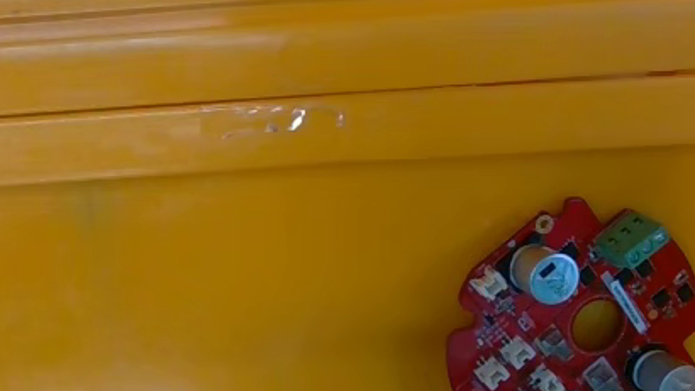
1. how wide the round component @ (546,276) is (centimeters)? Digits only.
2.0
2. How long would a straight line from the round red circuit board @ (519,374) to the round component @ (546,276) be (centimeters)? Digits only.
4.2
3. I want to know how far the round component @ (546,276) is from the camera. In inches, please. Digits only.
7.8
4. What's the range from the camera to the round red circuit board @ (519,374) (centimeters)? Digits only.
22.3
